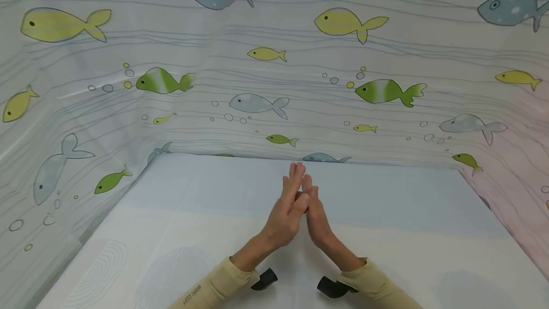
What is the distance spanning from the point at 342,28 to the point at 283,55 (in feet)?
0.468

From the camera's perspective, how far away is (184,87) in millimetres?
576

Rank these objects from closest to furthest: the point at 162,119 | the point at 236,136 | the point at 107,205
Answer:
the point at 107,205
the point at 162,119
the point at 236,136

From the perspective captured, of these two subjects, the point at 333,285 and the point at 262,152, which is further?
the point at 262,152

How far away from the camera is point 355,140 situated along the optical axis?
66.7 centimetres

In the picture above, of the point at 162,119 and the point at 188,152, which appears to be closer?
the point at 162,119

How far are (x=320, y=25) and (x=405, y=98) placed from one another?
300mm

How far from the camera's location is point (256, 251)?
34.8 centimetres

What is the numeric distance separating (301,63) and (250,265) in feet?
1.595

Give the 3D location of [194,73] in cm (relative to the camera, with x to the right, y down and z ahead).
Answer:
(-19.8, -22.4, 55.1)

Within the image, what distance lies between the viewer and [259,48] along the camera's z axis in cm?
51.2

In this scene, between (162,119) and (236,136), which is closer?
(162,119)

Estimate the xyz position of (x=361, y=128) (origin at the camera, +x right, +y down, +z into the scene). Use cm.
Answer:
(25.5, -8.6, 63.3)

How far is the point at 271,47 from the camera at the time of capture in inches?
20.00

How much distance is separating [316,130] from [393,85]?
0.236 m

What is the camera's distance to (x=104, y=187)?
0.548m

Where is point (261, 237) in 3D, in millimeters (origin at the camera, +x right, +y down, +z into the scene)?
(-22, 153, 364)

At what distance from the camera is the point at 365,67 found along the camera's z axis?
1.688 feet

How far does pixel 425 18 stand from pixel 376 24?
0.310 ft

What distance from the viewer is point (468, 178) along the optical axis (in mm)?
662

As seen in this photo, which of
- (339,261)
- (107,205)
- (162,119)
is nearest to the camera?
(339,261)

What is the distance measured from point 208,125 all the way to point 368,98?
0.469 meters

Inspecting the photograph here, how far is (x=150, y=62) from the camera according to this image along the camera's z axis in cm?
52.8
